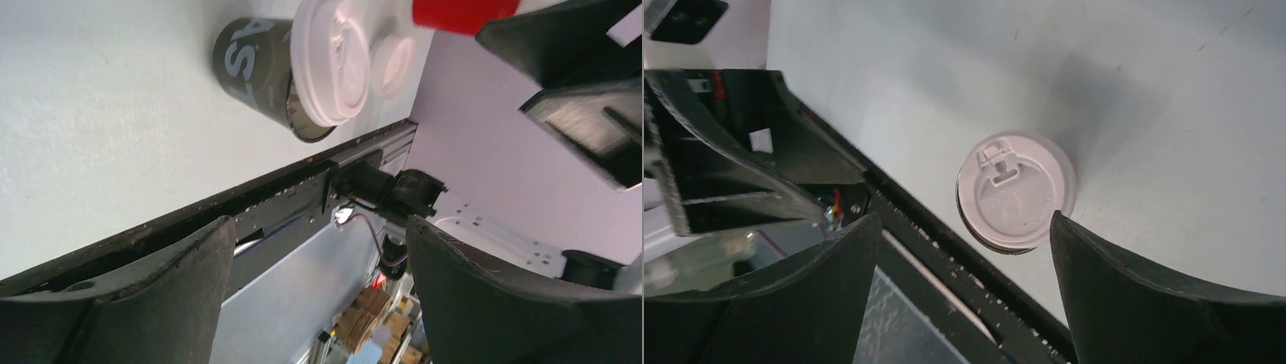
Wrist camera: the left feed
Depth reading at the cup located at (x=253, y=63)?
[A] 0.136 m
[B] 0.217 m
B

left or right of the gripper, the cup located at (x=253, y=63)?
[A] right
[B] left
B

